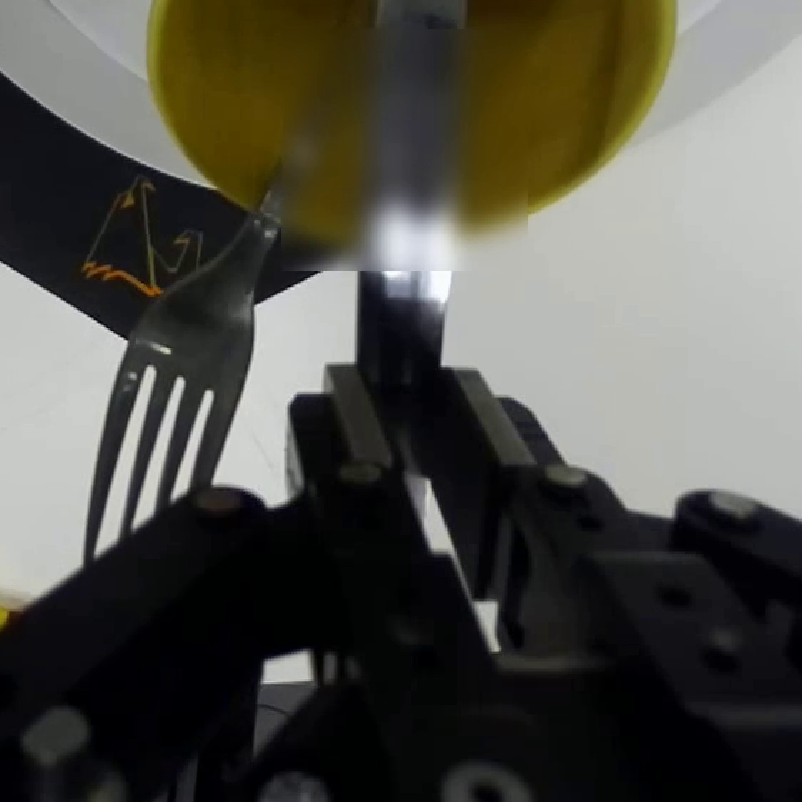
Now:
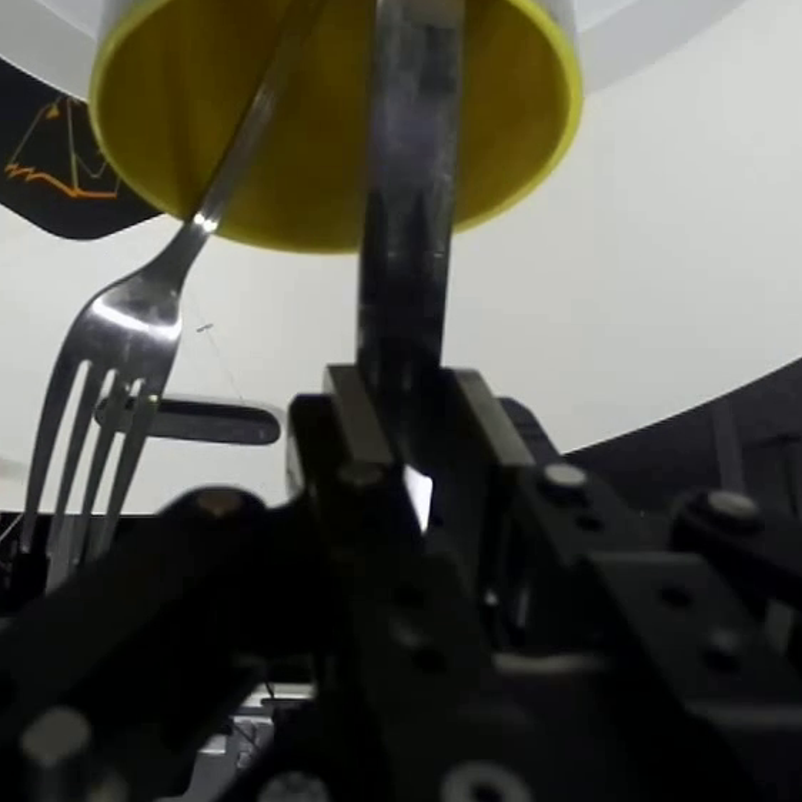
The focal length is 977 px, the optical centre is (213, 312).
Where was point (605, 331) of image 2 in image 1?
[731, 427]
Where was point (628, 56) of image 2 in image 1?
[712, 75]
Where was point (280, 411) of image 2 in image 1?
hidden
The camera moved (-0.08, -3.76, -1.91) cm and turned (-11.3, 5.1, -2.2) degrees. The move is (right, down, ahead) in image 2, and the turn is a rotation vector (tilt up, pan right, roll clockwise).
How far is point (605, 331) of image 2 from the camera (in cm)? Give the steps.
Same point in image 1: (731, 427)
Lens distortion: small
With the camera's turn undone = (731, 427) rotated by (11.3, -5.1, 2.2) degrees = (621, 250)
Disparity in y = 250 - 331 = -81 px
Pixels from centre = 250 - 312 = -62 px
Depth = (focal length * move down - pixels from centre * move ahead) / disparity = (977 * (-3.76) - (-62) * (-1.91)) / (-81) = (-3673.52 - 118.42) / (-81) = -3791.94 / (-81) = 46.8 cm
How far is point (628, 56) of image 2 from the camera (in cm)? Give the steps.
Same point in image 1: (712, 75)
Lens distortion: small
With the camera's turn undone = (712, 75) rotated by (11.3, -5.1, 2.2) degrees = (648, -108)
Disparity in y = -108 - 56 = -164 px
Pixels from centre = -108 - 312 = -420 px
Depth = (focal length * move down - pixels from centre * move ahead) / disparity = (977 * (-3.76) - (-420) * (-1.91)) / (-164) = (-3673.52 - 802.2) / (-164) = -4475.72 / (-164) = 27.3 cm
